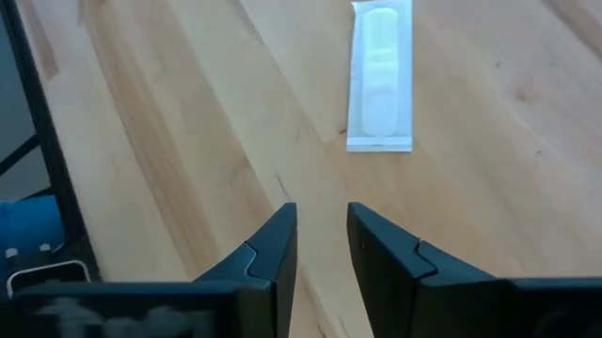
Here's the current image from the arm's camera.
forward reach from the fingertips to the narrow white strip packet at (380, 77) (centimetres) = 8
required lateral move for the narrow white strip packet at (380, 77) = right
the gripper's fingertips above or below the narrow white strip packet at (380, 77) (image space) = below
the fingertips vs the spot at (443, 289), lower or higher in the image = higher
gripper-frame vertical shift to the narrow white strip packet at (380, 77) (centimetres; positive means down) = -4
